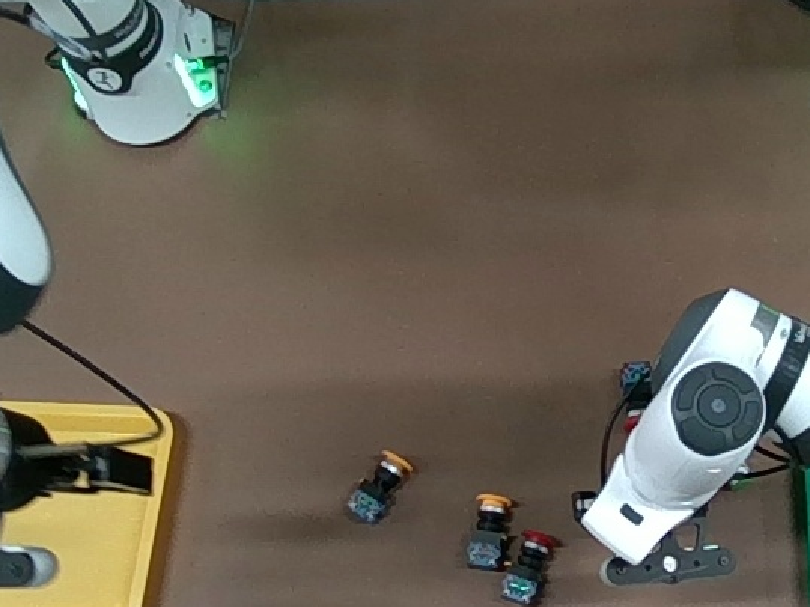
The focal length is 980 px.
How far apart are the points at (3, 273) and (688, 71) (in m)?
0.988
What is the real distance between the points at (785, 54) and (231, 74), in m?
0.745
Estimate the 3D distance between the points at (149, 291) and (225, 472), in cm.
26.3
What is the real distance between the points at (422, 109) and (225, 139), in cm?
26.1
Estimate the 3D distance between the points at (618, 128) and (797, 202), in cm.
24.8
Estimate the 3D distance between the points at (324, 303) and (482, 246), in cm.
20.6
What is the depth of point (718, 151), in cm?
126.5
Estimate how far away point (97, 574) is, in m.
1.083
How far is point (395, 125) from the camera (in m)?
1.283
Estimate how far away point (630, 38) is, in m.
1.313
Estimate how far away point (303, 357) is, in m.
1.166
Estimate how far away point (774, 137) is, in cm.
126.4
